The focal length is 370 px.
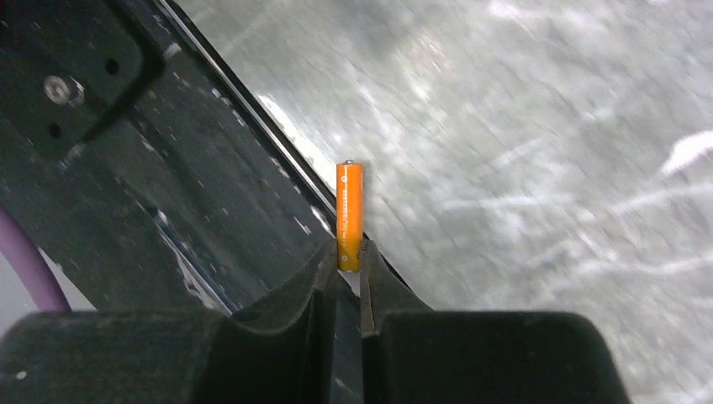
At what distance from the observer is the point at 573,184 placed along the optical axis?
0.139m

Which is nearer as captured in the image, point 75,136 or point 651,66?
point 651,66

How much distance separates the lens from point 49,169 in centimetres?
16.5

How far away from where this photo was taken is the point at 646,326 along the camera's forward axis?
0.472ft

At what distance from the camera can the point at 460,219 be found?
0.483 ft

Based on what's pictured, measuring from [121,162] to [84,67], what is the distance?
1.60 inches

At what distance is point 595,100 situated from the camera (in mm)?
132

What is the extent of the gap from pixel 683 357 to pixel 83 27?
27.5 cm

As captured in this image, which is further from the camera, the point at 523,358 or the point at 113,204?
the point at 113,204

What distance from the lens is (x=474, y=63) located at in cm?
13.6

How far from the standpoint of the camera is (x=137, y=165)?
160 millimetres

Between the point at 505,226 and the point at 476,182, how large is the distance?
2.2 centimetres

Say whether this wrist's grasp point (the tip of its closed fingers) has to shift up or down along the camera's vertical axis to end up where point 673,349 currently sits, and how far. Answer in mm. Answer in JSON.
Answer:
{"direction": "down", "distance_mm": 41}

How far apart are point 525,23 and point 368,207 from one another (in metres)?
0.090

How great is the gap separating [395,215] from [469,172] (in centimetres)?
3.4

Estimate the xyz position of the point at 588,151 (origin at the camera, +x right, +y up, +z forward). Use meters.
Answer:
(0.085, 0.018, 0.136)

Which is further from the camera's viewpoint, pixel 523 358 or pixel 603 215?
pixel 603 215

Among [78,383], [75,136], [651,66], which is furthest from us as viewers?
[75,136]

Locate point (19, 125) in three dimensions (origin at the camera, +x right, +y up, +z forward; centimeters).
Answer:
(-15.2, 3.3, 16.0)

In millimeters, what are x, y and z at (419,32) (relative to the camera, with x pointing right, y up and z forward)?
(21, 63, 137)

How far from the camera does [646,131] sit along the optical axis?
0.432 ft

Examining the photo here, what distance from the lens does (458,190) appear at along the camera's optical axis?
0.477 feet

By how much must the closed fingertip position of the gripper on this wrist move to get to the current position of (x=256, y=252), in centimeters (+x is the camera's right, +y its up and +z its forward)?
(-4.1, -0.4, 1.1)

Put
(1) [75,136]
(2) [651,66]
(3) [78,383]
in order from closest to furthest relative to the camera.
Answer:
(3) [78,383] < (2) [651,66] < (1) [75,136]

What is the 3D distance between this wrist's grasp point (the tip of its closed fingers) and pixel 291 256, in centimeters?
2.8

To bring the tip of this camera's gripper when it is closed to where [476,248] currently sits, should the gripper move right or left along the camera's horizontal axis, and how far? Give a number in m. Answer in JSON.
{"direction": "right", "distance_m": 0.052}

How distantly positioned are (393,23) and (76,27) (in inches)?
5.06
